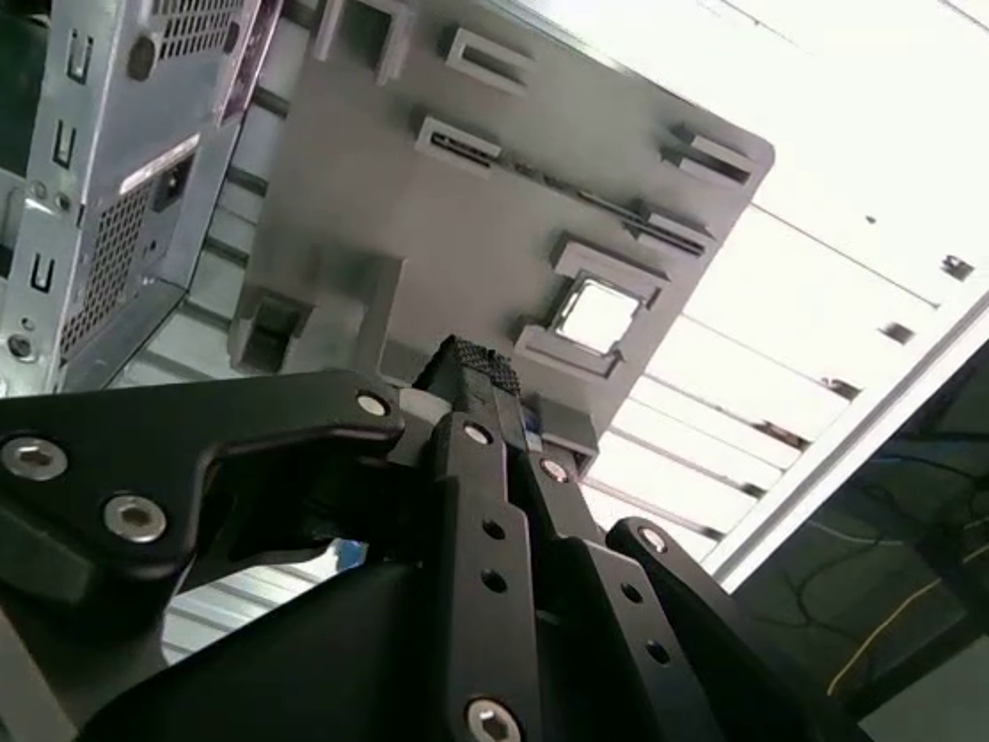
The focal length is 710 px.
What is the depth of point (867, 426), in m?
0.41
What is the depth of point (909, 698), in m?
1.66
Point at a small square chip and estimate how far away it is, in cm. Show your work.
Pixel: (595, 315)
Opposite edges: (567, 301), (626, 331)
Size in pixels = sqrt((626 - 567)^2 + (331 - 301)^2) = 66 px
Physical size ≈ 3.4 cm
Distance from the camera = focal length * physical size / size in pixels = 710 * 3.4 / 66 = 36.6 cm
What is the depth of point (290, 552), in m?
0.11
